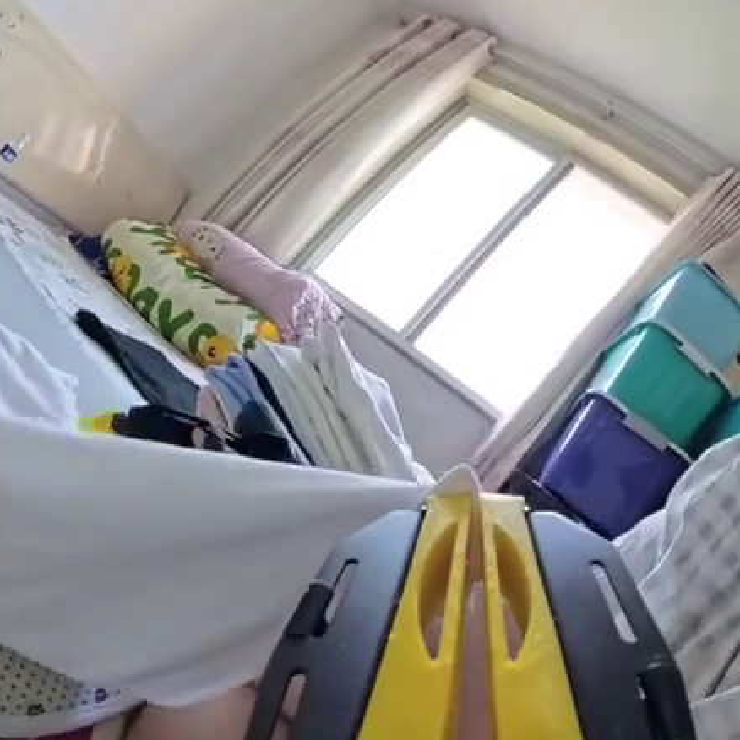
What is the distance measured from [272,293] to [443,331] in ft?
3.462

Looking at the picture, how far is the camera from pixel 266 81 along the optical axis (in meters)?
3.098

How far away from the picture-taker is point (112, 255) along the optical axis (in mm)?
2199

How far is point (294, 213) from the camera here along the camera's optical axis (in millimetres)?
2861

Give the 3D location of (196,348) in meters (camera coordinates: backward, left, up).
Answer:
(-1.914, 0.701, 0.104)

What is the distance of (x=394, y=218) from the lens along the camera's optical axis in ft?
10.143

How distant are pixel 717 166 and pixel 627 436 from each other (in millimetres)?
2261

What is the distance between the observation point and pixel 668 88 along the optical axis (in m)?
2.329

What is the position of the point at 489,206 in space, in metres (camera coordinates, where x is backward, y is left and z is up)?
(-2.960, -0.716, 1.070)

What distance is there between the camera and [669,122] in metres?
2.528

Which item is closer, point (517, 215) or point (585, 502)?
point (585, 502)

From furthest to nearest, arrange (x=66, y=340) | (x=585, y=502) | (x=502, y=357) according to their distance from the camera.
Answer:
(x=502, y=357)
(x=585, y=502)
(x=66, y=340)

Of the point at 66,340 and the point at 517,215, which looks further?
the point at 517,215

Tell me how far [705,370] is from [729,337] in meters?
0.235

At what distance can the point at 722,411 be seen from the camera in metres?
1.481

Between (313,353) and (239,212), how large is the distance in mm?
2292

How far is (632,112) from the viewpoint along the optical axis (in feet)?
8.682

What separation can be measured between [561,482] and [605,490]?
15.9cm

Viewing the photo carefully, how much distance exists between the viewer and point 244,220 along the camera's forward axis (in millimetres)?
2933

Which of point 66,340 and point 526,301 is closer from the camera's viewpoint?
point 66,340

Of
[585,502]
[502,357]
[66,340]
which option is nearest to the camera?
[66,340]

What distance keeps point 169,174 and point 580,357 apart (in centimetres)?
277.0

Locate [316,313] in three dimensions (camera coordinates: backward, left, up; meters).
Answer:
(-2.276, 0.252, 0.268)
